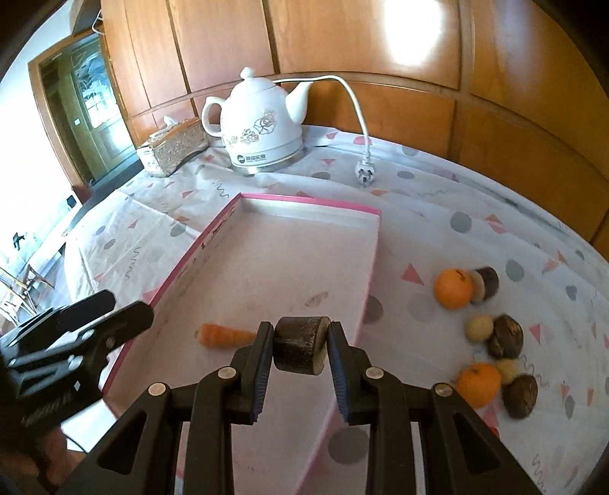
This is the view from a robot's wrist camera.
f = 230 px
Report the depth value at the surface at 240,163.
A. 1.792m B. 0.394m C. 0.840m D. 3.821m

B

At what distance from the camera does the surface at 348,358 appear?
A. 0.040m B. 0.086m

B

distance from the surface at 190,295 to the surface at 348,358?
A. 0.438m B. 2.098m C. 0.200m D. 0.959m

C

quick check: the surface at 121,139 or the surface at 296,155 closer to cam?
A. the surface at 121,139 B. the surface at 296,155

B

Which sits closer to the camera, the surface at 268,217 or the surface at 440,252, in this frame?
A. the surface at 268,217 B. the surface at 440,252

B

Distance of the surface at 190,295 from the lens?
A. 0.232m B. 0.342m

A

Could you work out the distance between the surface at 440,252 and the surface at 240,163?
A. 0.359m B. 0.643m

A

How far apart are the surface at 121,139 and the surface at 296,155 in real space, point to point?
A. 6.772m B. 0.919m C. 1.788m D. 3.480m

D

